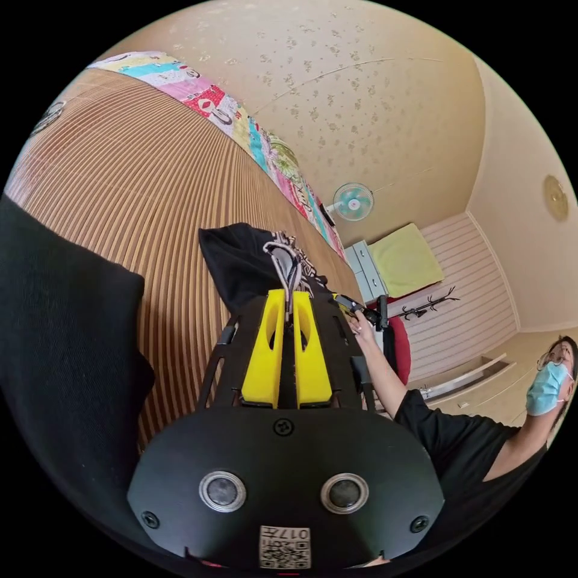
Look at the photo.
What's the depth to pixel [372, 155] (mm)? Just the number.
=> 1102
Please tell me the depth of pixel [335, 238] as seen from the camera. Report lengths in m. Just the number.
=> 1.350
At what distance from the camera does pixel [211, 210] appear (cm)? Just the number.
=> 23.4
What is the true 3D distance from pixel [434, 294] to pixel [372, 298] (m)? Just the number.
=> 1.020
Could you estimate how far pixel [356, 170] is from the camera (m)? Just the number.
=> 1.258
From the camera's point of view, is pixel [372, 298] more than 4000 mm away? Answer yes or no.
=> no
